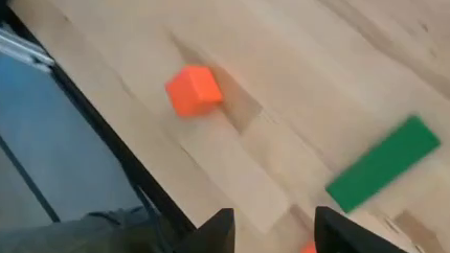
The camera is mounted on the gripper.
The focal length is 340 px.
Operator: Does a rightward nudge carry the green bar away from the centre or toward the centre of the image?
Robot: Away from the centre
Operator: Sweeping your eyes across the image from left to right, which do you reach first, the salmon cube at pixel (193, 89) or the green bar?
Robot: The salmon cube
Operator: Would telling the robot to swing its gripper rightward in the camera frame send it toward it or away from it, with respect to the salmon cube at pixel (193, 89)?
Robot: Away from it
